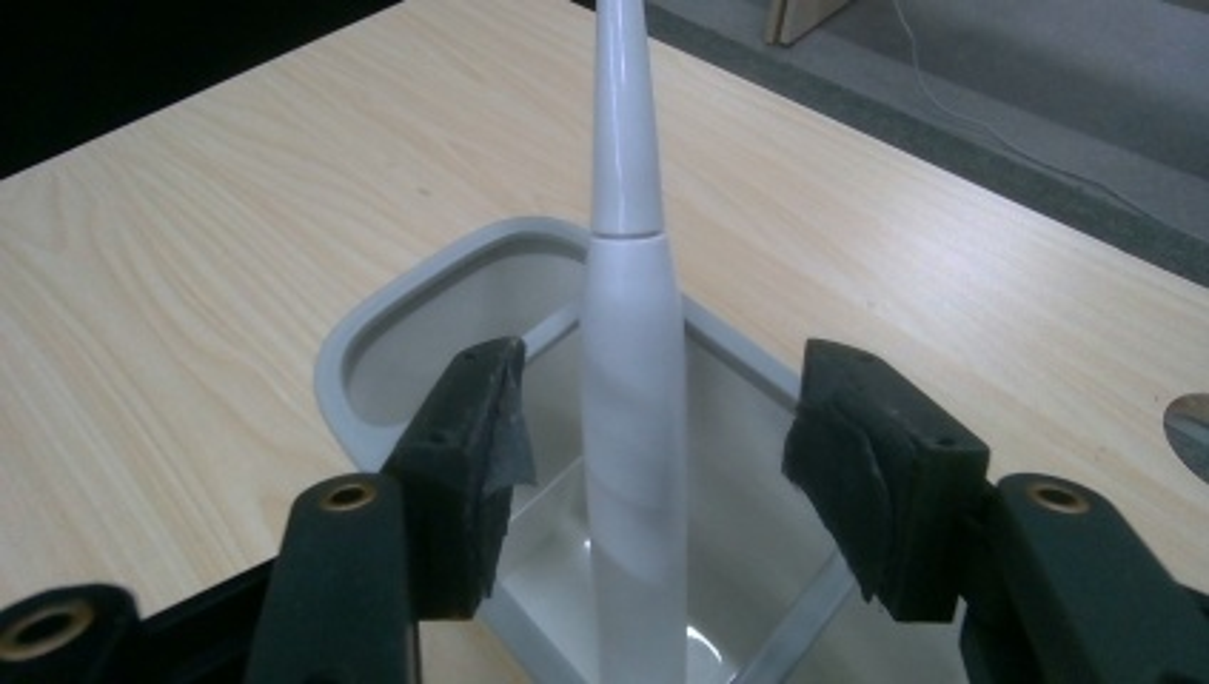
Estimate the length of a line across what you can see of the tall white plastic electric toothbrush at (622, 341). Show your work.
Physical size: about 2.1 cm
Edges: (583, 341), (682, 341)
Size in pixels = 682 - 583 = 99 px
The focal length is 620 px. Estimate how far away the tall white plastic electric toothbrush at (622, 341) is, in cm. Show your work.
Distance = focal length * physical size / size in pixels = 620 * 2.1 / 99 = 13.2 cm
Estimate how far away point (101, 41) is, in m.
0.45
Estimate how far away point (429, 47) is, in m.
0.42
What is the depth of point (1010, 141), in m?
1.44
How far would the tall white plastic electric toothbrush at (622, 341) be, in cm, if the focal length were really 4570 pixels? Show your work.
Distance = focal length * physical size / size in pixels = 4570 * 2.1 / 99 = 96.9 cm
